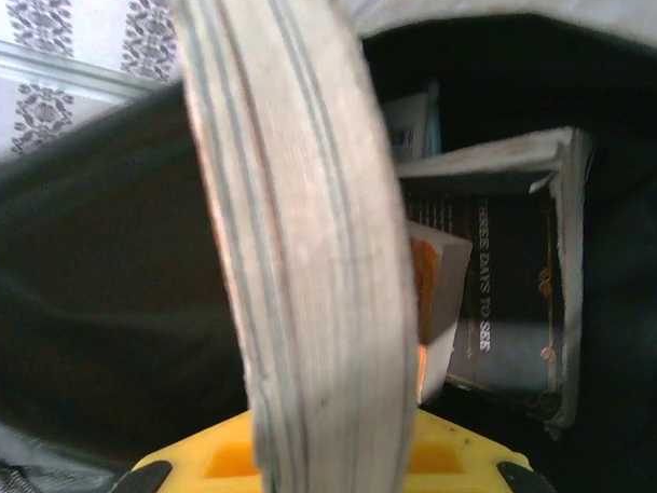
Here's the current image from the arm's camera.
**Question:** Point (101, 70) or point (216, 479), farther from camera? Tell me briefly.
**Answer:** Point (101, 70) is more distant.

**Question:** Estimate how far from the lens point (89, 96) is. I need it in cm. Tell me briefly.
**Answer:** About 68.7 cm.

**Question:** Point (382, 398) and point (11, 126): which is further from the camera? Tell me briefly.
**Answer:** Point (11, 126) sits farther back.

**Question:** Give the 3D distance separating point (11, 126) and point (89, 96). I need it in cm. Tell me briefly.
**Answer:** Estimated: 11.9 cm.

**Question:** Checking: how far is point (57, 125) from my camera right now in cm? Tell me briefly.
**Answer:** I'd estimate 66.1 cm.

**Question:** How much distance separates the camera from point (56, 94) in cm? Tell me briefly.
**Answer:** Approximately 66.5 cm.

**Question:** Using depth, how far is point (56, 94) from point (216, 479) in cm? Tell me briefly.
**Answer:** Estimated: 77.8 cm.

